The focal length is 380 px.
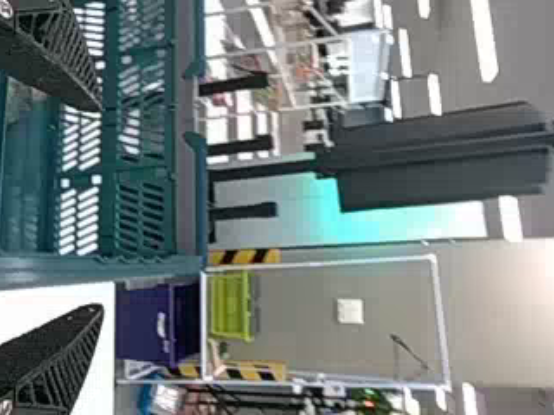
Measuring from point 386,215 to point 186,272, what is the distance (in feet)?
5.870

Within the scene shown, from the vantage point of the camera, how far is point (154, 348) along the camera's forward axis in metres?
1.635

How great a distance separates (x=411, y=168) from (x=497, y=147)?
0.893 feet

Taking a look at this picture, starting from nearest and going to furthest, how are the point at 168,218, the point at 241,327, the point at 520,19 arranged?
1. the point at 168,218
2. the point at 241,327
3. the point at 520,19

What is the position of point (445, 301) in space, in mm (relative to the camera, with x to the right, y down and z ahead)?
(846, 475, 1943)

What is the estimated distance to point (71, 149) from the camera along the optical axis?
1.735ft

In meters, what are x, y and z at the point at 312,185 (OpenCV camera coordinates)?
(0.201, -0.126, 2.203)

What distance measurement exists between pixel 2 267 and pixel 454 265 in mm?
2067

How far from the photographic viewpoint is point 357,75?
207.0cm

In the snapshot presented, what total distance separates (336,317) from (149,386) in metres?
1.088

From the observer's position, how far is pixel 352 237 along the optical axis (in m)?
2.098

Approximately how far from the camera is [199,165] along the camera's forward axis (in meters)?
0.479

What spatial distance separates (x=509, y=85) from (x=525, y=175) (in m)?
2.772

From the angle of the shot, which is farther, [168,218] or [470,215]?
[470,215]

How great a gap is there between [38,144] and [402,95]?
7.243 meters

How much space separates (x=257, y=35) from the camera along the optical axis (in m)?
5.228

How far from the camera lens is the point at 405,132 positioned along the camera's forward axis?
1.403m

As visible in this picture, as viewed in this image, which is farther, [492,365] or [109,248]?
[492,365]

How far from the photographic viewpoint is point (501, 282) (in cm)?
190.1

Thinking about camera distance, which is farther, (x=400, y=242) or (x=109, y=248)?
(x=400, y=242)

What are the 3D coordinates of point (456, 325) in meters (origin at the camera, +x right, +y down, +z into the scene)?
(0.887, 0.590, 1.921)

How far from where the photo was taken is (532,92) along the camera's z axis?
3228 millimetres

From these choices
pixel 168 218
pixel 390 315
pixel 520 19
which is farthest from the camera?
pixel 520 19
